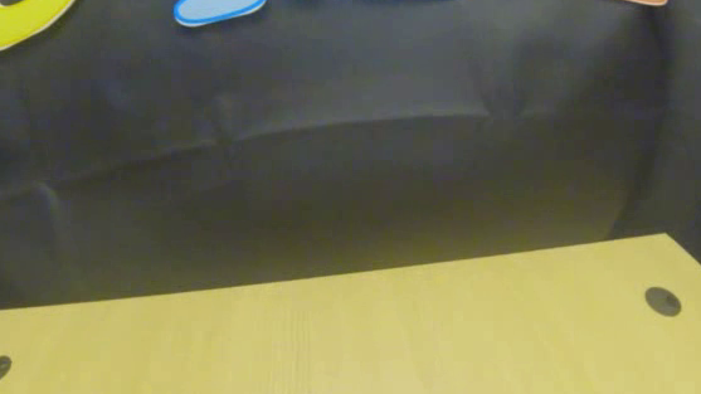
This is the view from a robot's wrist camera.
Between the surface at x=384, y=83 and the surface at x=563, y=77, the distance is 234 mm.
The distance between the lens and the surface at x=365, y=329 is 403 mm.
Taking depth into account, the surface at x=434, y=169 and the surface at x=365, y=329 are 232 mm apart.
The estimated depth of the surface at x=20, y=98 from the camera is 444 mm.
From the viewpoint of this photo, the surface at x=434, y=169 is 491 mm away.
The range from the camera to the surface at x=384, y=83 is 455 mm.
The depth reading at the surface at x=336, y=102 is 463 mm.
